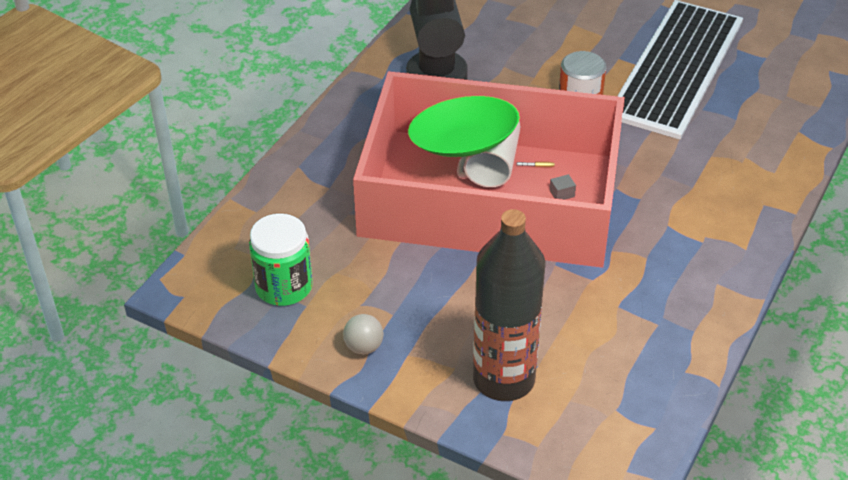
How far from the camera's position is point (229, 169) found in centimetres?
316.2

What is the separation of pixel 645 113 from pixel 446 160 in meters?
0.349

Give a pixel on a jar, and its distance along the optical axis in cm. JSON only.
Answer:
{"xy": [280, 259], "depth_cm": 188.2}

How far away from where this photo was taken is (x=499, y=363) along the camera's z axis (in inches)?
69.70

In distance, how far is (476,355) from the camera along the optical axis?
5.903 feet

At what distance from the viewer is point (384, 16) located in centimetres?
358.7

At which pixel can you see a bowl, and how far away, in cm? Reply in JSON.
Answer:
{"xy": [464, 126], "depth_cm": 210.0}

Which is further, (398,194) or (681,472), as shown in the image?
(398,194)

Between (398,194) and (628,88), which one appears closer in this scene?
(398,194)

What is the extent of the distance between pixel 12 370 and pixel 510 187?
47.76 inches

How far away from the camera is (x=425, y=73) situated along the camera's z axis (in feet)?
7.462

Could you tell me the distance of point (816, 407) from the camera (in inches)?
104.66

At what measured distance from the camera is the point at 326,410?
8.729 feet

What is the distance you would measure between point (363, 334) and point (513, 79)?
670mm

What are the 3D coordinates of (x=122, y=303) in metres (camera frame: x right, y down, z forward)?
(-0.650, 0.137, 2.865)

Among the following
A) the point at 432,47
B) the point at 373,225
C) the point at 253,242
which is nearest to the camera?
the point at 253,242

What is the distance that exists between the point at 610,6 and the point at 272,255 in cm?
93.5

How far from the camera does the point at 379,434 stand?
8.591 feet

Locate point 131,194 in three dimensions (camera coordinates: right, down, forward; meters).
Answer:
(-0.683, -0.106, 3.104)
